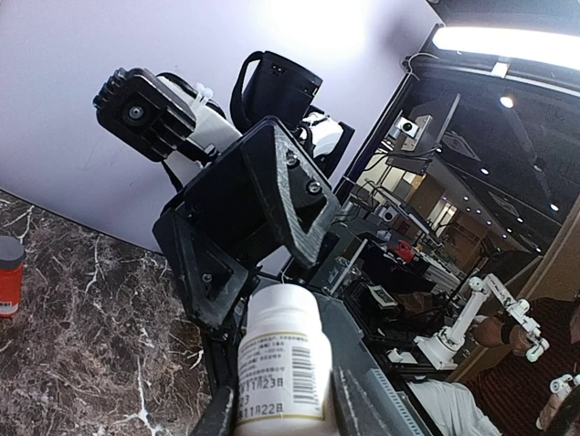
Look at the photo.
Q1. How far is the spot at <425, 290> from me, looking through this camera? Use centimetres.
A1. 366.0 centimetres

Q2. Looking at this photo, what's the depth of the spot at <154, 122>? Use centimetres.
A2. 14.7 centimetres

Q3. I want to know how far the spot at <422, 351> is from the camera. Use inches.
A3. 37.3 inches

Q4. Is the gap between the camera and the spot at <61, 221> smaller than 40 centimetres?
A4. No

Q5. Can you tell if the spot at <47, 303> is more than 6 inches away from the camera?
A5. Yes

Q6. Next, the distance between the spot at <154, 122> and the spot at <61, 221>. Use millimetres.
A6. 589 millimetres

